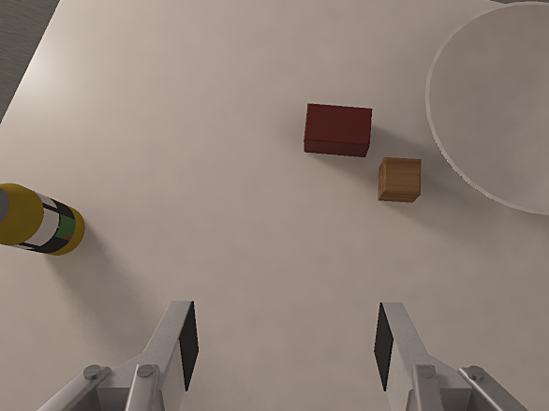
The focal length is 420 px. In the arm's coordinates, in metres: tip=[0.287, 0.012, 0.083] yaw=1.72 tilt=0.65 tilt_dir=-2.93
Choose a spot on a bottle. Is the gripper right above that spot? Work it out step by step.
Bottle: at (37, 222)
Where the gripper would land if lowered straight down: (298, 318)
Gap right in the image: about -0.180 m
Gap up in the image: about 0.065 m
Image right, in the arm's axes = (cos(yaw), sin(yaw)) = (cos(1.72), sin(1.72)) = (-0.149, 0.989)
Image up, in the arm's axes = (-sin(yaw), cos(yaw)) = (-0.989, -0.149)
Move = gap right * image right + gap up * image up = -0.180 * (-0.149, 0.989) + 0.065 * (-0.989, -0.149) = (-0.037, -0.188) m
Target = tip + move = (0.287, 0.012) + (-0.037, -0.188) = (0.250, -0.176) m
Distance to move = sqrt((-0.037)^2 + (-0.188)^2) = 0.192 m
Lined up (within 0.02 m)? 0.192 >= 0.02, so no
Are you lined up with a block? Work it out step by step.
Block: at (337, 130)
Where the gripper would land if lowered straight down: (298, 318)
Gap right in the image: about 0.031 m
Gap up in the image: about 0.147 m
Image right, in the arm's axes = (cos(yaw), sin(yaw)) = (cos(1.72), sin(1.72)) = (-0.149, 0.989)
Image up, in the arm's axes = (-sin(yaw), cos(yaw)) = (-0.989, -0.149)
Move = gap right * image right + gap up * image up = 0.031 * (-0.149, 0.989) + 0.147 * (-0.989, -0.149) = (-0.150, 0.009) m
Target = tip + move = (0.287, 0.012) + (-0.150, 0.009) = (0.137, 0.021) m
Distance to move = sqrt((-0.150)^2 + 0.009^2) = 0.150 m
Lined up (within 0.02 m)? 0.150 >= 0.02, so no
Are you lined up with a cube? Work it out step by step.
Cube: at (399, 180)
Where the gripper would land if lowered straight down: (298, 318)
Gap right in the image: about 0.078 m
Gap up in the image: about 0.105 m
Image right, in the arm's axes = (cos(yaw), sin(yaw)) = (cos(1.72), sin(1.72)) = (-0.149, 0.989)
Image up, in the arm's axes = (-sin(yaw), cos(yaw)) = (-0.989, -0.149)
Move = gap right * image right + gap up * image up = 0.078 * (-0.149, 0.989) + 0.105 * (-0.989, -0.149) = (-0.115, 0.061) m
Target = tip + move = (0.287, 0.012) + (-0.115, 0.061) = (0.172, 0.073) m
Distance to move = sqrt((-0.115)^2 + 0.061^2) = 0.130 m
Lined up (within 0.02 m)? 0.130 >= 0.02, so no
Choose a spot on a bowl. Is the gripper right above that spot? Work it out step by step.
Bowl: at (521, 106)
Where the gripper would land if lowered straight down: (298, 318)
Gap right in the image: about 0.193 m
Gap up in the image: about 0.179 m
Image right, in the arm's axes = (cos(yaw), sin(yaw)) = (cos(1.72), sin(1.72)) = (-0.149, 0.989)
Image up, in the arm's axes = (-sin(yaw), cos(yaw)) = (-0.989, -0.149)
Move = gap right * image right + gap up * image up = 0.193 * (-0.149, 0.989) + 0.179 * (-0.989, -0.149) = (-0.206, 0.164) m
Target = tip + move = (0.287, 0.012) + (-0.206, 0.164) = (0.081, 0.176) m
Distance to move = sqrt((-0.206)^2 + 0.164^2) = 0.263 m
Lined up (within 0.02 m)? 0.263 >= 0.02, so no
